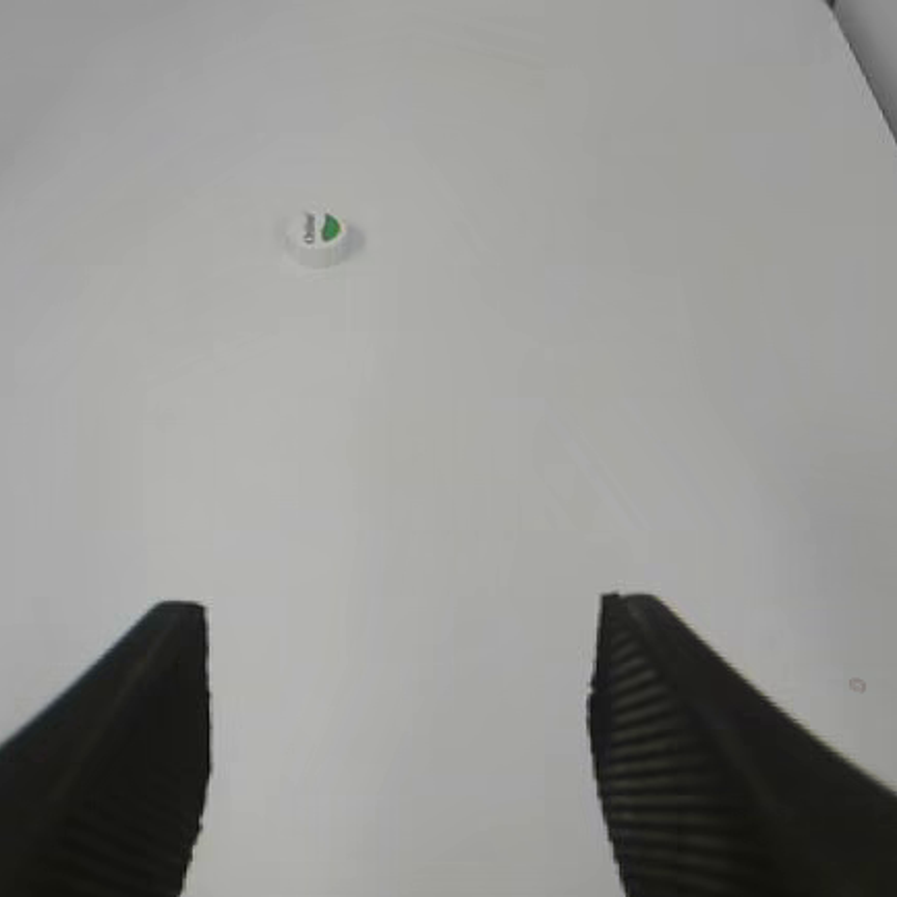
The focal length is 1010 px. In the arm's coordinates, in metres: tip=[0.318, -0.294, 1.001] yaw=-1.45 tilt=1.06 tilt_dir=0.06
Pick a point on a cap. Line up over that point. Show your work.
Cap: at (322, 241)
Spot straight below the gripper: below the image
Offset right in the image ≈ -0.011 m
Offset up in the image ≈ 0.336 m
Image right, in the arm's axes = (cos(yaw), sin(yaw)) = (cos(-1.45), sin(-1.45)) = (0.121, -0.993)
Image up, in the arm's axes = (-sin(yaw), cos(yaw)) = (0.993, 0.121)
Move = offset right × image right + offset up × image up = -0.011 × (0.121, -0.993) + 0.336 × (0.993, 0.121) = (0.332, 0.052) m
New position = tip + move = (0.318, -0.294) + (0.332, 0.052) = (0.650, -0.242) m
Distance to move = √(0.332² + 0.052²) = 0.336 m
Already lined up (within 0.02 m)? 0.336 ≥ 0.02, so no
